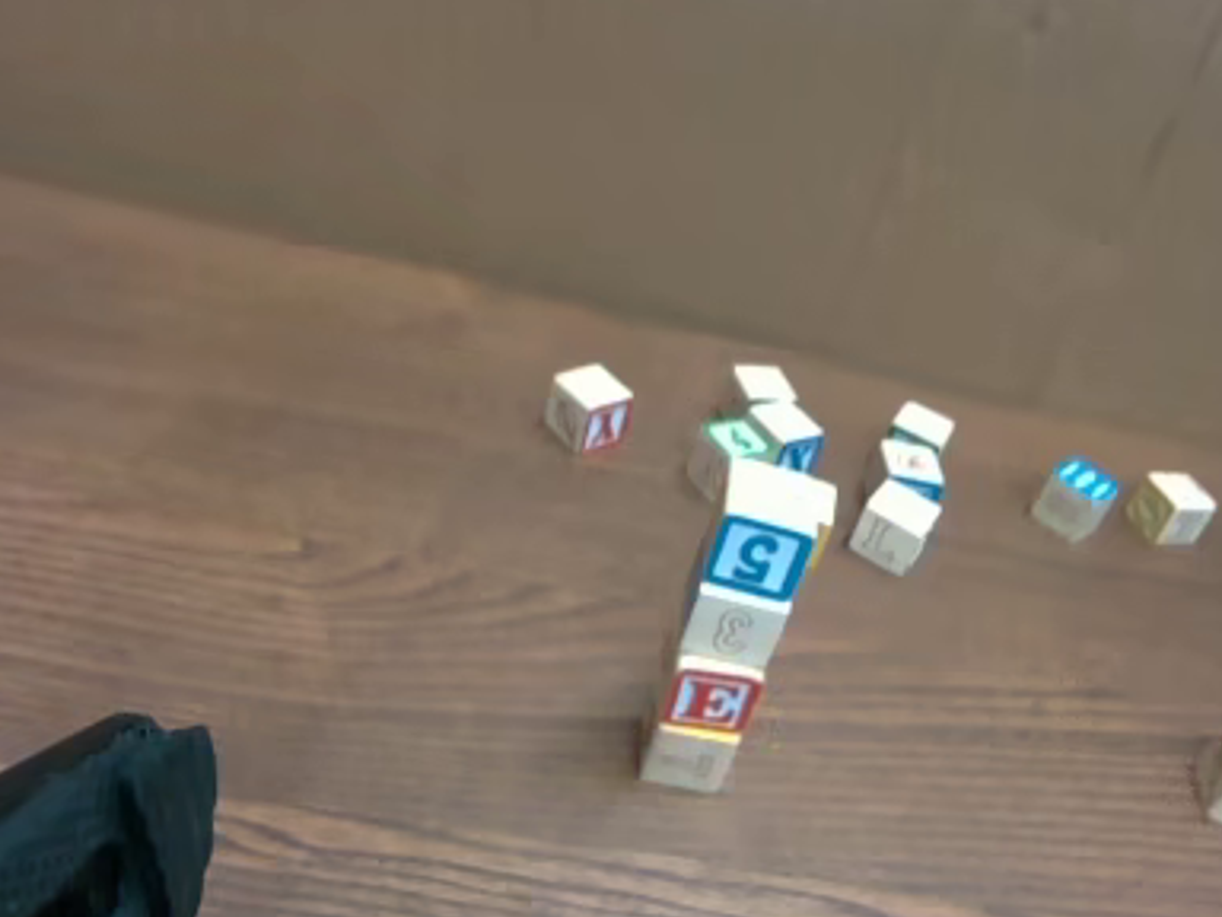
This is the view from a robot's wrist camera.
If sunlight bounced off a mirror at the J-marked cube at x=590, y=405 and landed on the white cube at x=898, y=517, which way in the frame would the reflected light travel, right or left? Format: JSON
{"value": "right"}
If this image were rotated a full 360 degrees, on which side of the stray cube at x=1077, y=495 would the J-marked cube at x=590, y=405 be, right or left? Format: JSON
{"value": "left"}
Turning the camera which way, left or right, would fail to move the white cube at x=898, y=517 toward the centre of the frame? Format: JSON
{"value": "left"}
